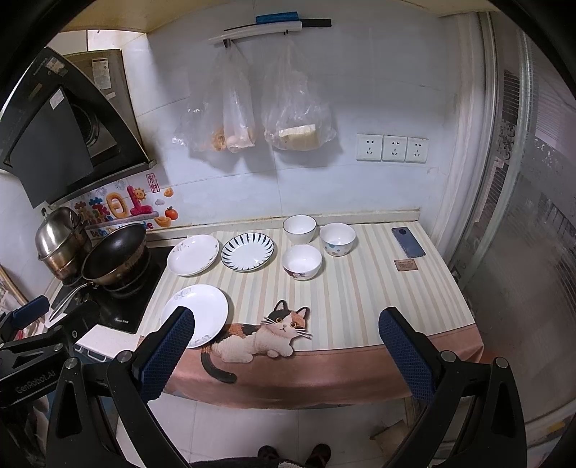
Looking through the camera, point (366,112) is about 55.3 centimetres away.
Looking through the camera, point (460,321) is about 45.1 centimetres away.
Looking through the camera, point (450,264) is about 70.5 centimetres away.
